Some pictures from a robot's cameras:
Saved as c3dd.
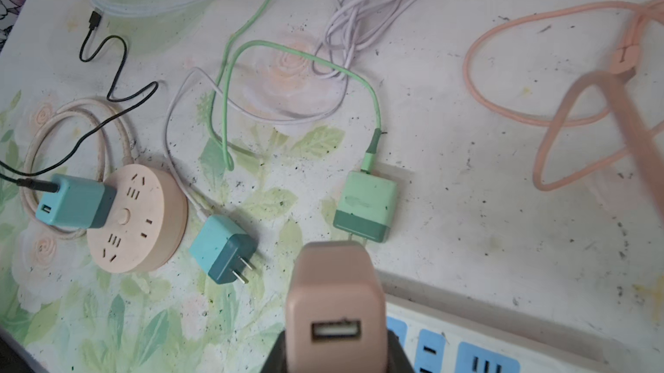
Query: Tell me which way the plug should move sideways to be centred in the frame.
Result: right
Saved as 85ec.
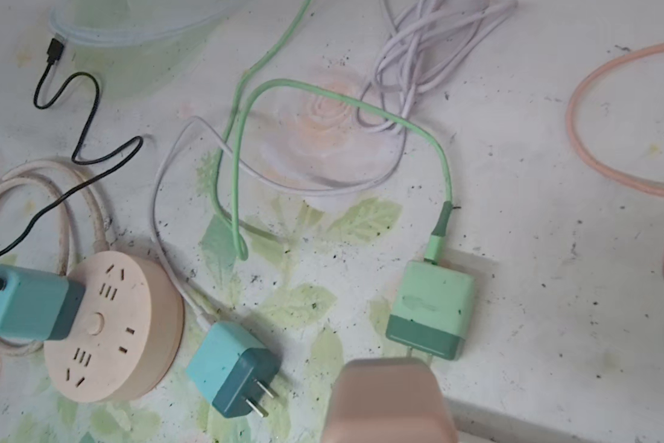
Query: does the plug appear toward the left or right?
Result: left
